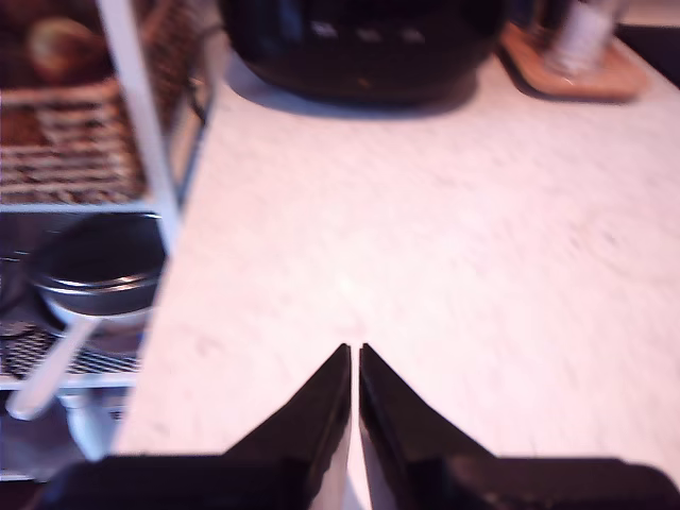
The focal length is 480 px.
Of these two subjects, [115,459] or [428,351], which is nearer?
[115,459]

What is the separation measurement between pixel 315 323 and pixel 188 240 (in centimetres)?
9.8

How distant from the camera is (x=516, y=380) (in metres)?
0.23

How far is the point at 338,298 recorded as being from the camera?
26.0cm

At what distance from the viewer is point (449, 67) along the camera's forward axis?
36.8 centimetres

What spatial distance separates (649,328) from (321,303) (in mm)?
174

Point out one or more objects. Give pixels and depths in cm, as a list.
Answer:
- white counter [425, 266]: 28.2 cm
- black cooker [362, 49]: 34.6 cm

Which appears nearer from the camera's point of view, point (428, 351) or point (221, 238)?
point (428, 351)

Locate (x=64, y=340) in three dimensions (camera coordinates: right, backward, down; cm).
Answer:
(-32.7, -56.3, 9.9)

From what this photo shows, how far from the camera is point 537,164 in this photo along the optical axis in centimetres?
36.8

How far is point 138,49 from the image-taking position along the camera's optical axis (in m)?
0.36

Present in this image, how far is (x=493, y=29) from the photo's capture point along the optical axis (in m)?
0.36

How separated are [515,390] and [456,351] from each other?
1.26 inches

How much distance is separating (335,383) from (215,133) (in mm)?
315

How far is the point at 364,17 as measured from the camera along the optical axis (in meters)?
0.33

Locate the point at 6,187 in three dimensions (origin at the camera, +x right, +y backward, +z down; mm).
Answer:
(-293, -418, -58)

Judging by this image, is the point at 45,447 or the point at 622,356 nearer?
the point at 622,356

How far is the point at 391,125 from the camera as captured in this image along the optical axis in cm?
40.1
